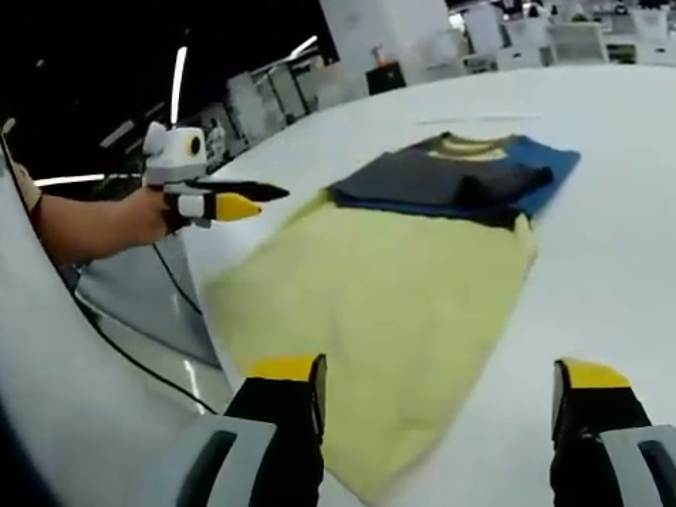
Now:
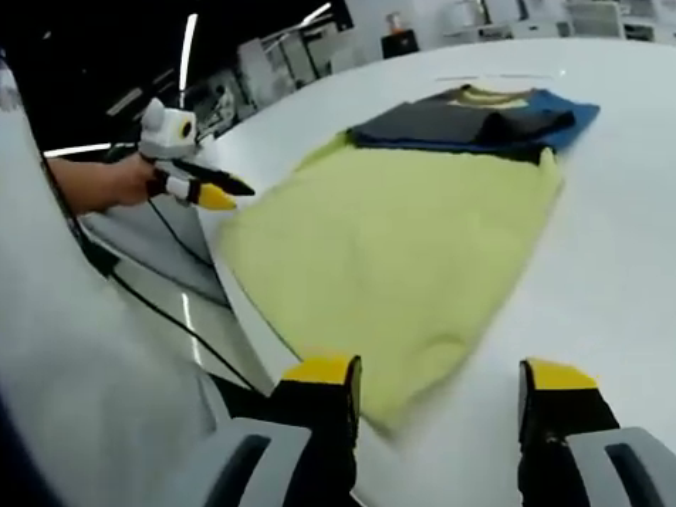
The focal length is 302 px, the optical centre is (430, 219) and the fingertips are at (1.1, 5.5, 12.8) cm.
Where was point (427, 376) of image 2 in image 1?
[404, 456]
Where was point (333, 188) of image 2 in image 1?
[315, 254]
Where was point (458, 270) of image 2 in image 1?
[431, 352]
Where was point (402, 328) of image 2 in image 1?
[380, 409]
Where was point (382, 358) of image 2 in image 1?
[362, 435]
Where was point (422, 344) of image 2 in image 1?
[398, 424]
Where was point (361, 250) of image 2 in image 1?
[341, 324]
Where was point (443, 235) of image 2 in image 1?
[418, 314]
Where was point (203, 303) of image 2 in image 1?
[198, 366]
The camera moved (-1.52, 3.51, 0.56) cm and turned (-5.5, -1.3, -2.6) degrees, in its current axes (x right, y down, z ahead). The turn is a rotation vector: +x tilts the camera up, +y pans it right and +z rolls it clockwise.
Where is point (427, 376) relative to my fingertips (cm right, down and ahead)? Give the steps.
Same point in image 1: (404, 456)
Lens distortion: too large to triangulate
Depth by eye ≈ 12.1 cm
Right of the camera ≈ -0.1 cm
Down from the camera ≈ 7.0 cm
Offset = (right, down, depth) - fingertips = (-0.1, 7.0, 12.1) - (1.1, 5.5, 12.8) = (-1.2, 1.5, -0.7) cm
Between the fingers? maybe
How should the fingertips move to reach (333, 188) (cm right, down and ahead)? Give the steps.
Same point in image 1: (315, 254)
Lens distortion: too large to triangulate
Depth by eye ≈ 31.2 cm
Right of the camera ≈ -10.5 cm
Down from the camera ≈ -3.4 cm
Offset = (right, down, depth) - fingertips = (-10.5, -3.4, 31.2) - (1.1, 5.5, 12.8) = (-11.6, -8.9, 18.4) cm
Between the fingers? no
